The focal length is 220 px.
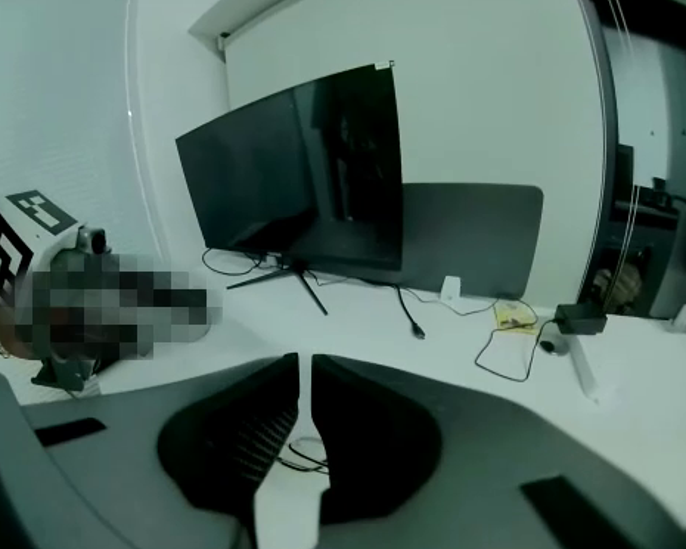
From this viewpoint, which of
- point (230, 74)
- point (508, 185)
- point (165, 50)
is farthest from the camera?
point (230, 74)

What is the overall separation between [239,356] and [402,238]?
14.92 inches

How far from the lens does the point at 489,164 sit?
524 millimetres

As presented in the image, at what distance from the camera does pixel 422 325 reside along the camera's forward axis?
0.449m

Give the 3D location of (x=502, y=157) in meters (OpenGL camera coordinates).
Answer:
(0.441, 0.294, -0.502)

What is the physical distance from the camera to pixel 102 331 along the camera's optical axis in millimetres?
102

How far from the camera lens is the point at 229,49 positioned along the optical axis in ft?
2.009

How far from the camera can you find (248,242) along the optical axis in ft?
1.881

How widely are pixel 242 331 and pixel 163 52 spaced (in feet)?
3.646

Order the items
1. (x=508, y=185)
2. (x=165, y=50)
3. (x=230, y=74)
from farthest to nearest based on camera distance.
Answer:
(x=230, y=74)
(x=165, y=50)
(x=508, y=185)

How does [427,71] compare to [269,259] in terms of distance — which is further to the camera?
[269,259]

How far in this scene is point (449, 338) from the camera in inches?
16.08

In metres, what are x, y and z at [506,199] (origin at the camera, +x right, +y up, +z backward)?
(0.313, 0.128, -0.370)

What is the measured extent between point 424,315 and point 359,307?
140mm

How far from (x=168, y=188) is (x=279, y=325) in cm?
73.0

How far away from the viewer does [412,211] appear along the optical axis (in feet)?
1.496

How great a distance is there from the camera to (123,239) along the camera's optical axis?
581 millimetres

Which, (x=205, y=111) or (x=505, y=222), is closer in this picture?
(x=505, y=222)

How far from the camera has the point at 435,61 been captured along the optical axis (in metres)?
0.441

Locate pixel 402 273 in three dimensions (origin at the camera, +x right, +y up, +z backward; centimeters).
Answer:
(14.2, 0.0, -54.5)

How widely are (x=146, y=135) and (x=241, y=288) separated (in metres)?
0.703

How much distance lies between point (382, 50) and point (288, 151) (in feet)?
1.551

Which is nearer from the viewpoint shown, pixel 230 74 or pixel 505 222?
pixel 505 222
